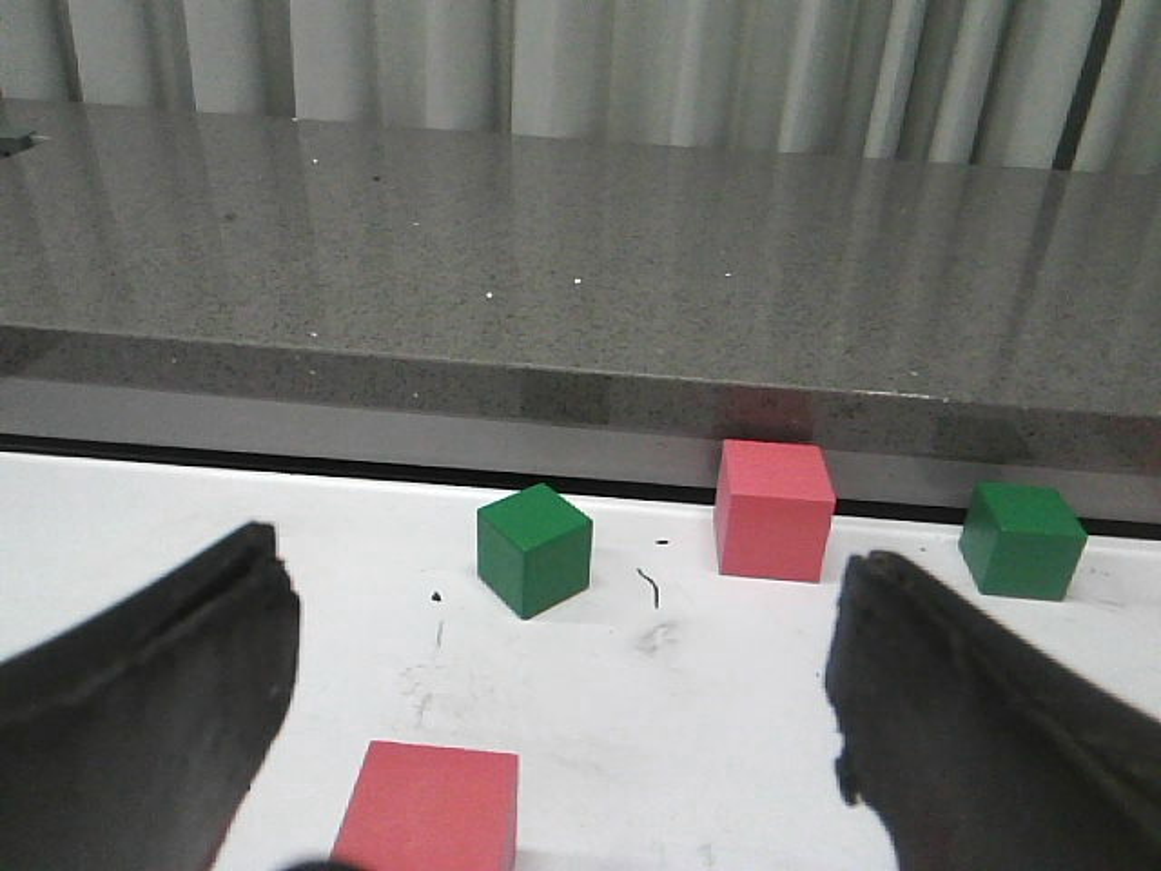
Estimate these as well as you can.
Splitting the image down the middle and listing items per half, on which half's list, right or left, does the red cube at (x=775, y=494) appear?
Right

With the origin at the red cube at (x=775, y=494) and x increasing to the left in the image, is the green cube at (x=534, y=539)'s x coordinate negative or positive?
Positive

